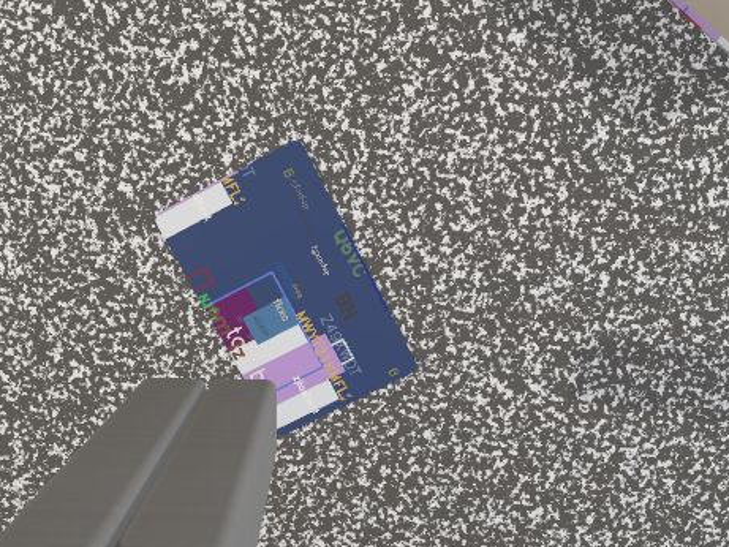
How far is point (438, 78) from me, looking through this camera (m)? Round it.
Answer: 0.15 m
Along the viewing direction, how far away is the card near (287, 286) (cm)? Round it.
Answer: 16 cm
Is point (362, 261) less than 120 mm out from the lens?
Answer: no
